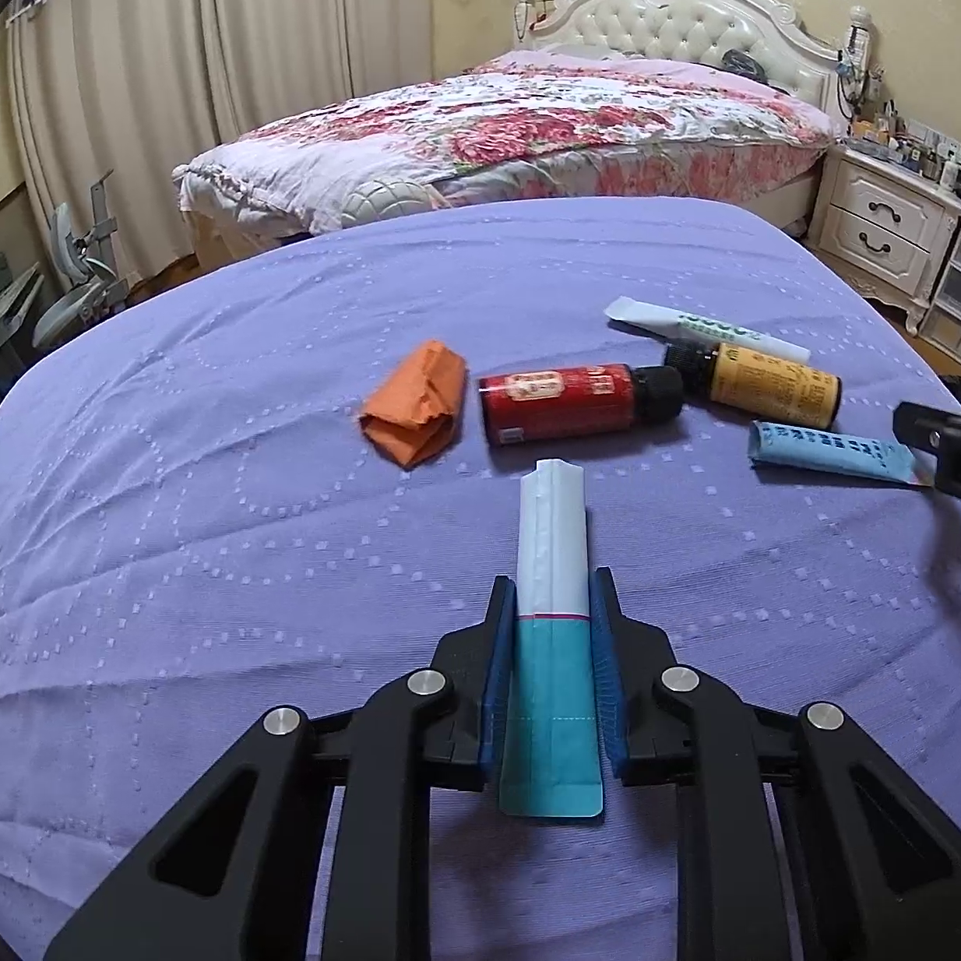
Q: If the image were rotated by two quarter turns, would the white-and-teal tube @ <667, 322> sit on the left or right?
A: Left.
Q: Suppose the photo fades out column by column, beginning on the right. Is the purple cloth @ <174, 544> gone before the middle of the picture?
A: No.
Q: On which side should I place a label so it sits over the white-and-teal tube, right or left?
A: Right.
